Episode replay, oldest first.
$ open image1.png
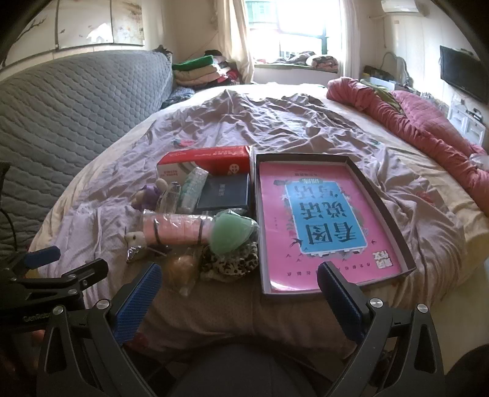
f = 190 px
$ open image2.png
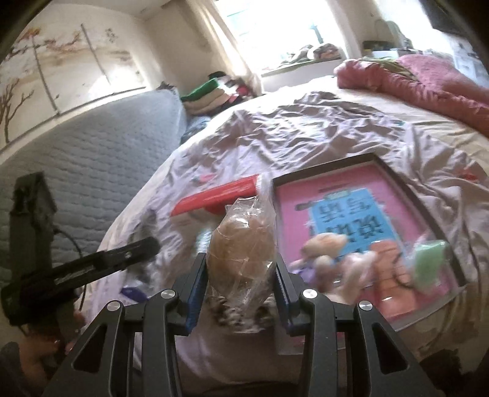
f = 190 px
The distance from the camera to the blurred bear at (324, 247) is 18.3 cm.
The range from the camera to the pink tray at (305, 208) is 30.0 cm.
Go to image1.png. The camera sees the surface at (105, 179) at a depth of 42.7 cm.
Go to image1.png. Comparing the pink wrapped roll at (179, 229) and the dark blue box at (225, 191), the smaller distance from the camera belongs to the pink wrapped roll.
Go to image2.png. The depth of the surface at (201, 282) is 9.3 cm.
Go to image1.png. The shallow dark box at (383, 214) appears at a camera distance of 25.5 cm.
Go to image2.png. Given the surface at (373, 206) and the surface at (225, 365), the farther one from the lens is the surface at (373, 206).
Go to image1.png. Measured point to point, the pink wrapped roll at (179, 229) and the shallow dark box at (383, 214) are 31.9 cm apart.
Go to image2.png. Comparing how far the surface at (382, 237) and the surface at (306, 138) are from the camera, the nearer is the surface at (382, 237).
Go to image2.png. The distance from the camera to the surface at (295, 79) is 225.2 cm.
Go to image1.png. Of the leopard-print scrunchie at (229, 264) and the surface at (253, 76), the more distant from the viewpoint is the surface at (253, 76).
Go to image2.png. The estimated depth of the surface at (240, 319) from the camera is 16.9 cm.
